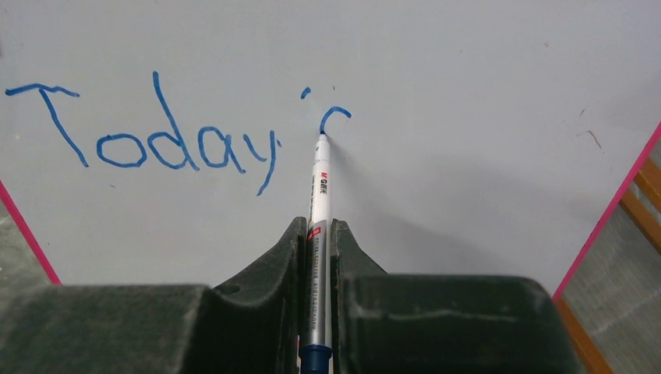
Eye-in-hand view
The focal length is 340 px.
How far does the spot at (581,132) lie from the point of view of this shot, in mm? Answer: 214 mm
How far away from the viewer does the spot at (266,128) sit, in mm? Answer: 201 mm
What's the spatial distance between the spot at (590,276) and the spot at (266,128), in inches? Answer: 16.4 in
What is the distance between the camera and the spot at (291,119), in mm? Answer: 199 mm
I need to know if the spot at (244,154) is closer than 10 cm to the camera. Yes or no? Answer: no
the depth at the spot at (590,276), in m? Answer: 0.395 m
